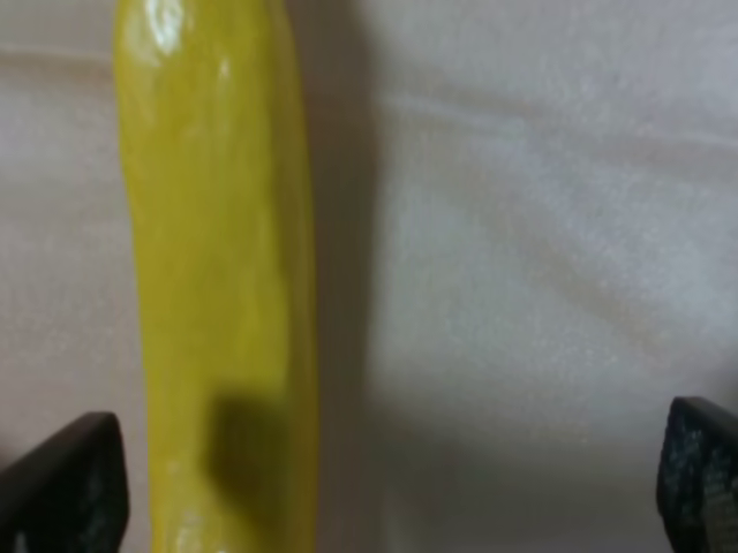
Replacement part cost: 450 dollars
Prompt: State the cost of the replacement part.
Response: 450 dollars

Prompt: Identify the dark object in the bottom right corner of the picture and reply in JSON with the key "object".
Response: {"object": "gripper finger"}

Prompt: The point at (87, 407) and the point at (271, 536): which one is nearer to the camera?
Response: point at (271, 536)

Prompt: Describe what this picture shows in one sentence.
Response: A long, glossy yellow object that looks like a banana lies on a pale, slightly creased surface, with dark gripper fingers at the lower corners.

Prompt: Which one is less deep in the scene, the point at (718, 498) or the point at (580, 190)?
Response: point at (718, 498)

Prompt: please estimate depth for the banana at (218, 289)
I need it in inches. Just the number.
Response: 5.0

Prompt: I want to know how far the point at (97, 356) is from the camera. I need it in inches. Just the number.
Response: 6.8

